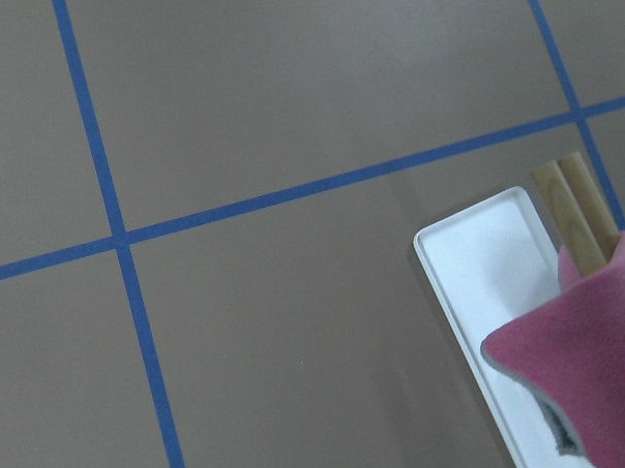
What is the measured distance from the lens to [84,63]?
0.375m

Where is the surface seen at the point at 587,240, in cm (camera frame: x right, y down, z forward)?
(14.8, 0.3, 26.2)

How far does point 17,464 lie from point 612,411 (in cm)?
37.9

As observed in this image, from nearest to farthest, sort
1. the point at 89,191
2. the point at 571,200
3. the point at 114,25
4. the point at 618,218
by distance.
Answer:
the point at 571,200 < the point at 89,191 < the point at 114,25 < the point at 618,218

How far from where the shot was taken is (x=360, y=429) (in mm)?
353

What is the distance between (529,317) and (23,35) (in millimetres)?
417

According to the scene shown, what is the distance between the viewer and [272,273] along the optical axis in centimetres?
36.5

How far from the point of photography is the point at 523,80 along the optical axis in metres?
0.427

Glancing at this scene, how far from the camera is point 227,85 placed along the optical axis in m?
0.388

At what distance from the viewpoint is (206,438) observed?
33.7cm

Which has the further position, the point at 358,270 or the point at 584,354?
the point at 358,270

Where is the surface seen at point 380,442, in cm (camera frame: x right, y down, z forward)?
(5.0, 15.4, 35.3)

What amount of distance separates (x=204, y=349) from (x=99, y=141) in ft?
0.581

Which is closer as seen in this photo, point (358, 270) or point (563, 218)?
point (563, 218)

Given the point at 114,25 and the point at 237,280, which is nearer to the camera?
the point at 237,280

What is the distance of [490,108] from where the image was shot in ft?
1.368

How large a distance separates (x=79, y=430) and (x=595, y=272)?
34.0cm

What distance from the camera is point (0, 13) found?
373 mm

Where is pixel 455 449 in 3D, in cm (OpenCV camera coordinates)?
(10.7, 16.2, 35.9)

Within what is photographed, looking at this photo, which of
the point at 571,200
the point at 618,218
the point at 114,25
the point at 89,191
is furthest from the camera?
the point at 618,218

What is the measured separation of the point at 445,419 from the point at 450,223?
15.2 cm

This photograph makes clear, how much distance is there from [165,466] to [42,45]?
33.0 centimetres

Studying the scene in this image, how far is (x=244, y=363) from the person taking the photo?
350 mm
